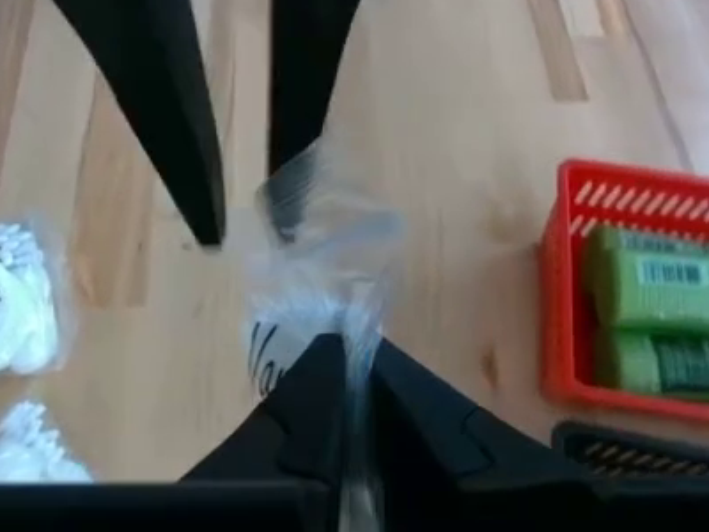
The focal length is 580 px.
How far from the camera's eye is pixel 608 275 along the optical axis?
0.892 feet

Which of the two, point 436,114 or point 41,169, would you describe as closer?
point 41,169

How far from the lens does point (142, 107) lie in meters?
0.095

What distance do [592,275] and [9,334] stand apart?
274 millimetres

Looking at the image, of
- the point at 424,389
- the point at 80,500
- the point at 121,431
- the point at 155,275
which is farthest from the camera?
the point at 155,275

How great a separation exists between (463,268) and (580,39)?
19.2cm

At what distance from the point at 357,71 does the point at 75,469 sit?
271mm

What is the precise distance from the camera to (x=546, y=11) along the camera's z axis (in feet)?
1.315

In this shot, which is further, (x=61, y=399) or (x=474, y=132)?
(x=474, y=132)

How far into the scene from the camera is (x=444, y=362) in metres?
0.292

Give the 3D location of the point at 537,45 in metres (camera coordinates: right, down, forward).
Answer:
(0.118, -0.143, 0.387)

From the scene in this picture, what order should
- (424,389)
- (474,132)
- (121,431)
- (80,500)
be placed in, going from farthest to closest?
(474,132)
(121,431)
(424,389)
(80,500)

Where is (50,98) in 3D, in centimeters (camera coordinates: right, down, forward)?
(-18.1, -10.0, 33.1)

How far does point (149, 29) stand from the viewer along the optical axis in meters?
0.087

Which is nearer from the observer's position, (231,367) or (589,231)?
(231,367)

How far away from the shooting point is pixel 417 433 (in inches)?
2.75

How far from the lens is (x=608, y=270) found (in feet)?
0.894

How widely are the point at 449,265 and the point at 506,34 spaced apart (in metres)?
0.175

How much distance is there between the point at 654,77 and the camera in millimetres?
385

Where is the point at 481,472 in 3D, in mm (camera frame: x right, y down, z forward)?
(13, 21, 60)

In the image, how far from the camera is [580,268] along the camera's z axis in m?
0.302

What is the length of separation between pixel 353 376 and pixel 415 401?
0.062ft

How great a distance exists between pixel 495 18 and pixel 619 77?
3.45 inches
